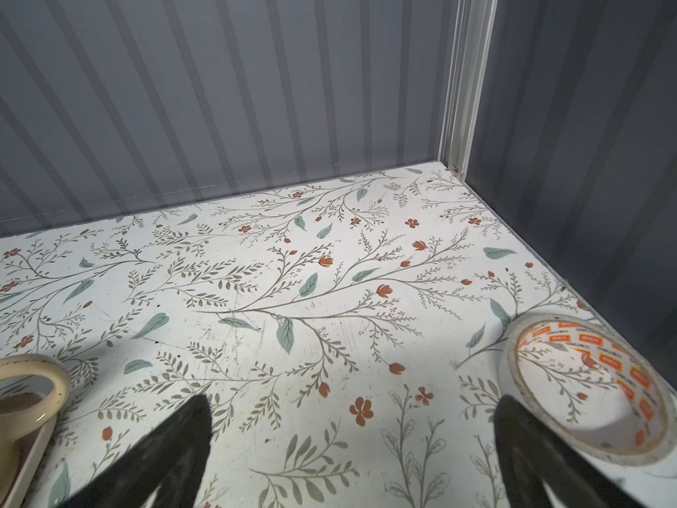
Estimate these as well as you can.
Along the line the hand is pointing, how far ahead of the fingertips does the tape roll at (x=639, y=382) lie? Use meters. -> 0.067
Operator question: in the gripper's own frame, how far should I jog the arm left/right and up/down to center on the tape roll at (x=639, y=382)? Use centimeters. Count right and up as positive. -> (18.2, -6.5)
